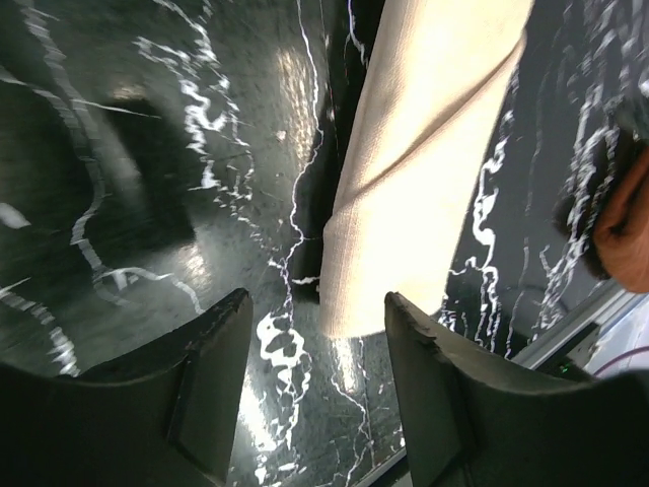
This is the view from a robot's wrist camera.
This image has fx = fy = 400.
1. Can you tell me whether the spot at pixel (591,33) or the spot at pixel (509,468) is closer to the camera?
the spot at pixel (509,468)
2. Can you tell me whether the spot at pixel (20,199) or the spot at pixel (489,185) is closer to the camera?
the spot at pixel (20,199)
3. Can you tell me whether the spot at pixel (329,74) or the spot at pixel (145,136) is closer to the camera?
the spot at pixel (145,136)
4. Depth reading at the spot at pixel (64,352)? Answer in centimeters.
15.4 cm
